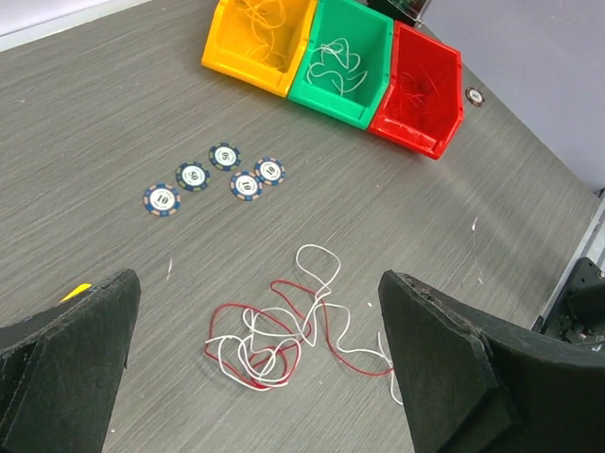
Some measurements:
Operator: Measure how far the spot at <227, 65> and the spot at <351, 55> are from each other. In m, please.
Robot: 0.216
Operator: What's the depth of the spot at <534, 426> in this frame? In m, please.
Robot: 0.068
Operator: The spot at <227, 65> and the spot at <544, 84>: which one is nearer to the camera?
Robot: spot at <227, 65>
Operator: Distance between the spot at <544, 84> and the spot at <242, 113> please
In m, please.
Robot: 0.574
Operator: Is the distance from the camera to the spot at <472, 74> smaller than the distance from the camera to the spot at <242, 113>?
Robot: nope
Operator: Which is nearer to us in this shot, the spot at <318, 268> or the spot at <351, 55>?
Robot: spot at <318, 268>
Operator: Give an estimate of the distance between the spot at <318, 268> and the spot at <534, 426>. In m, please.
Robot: 0.429
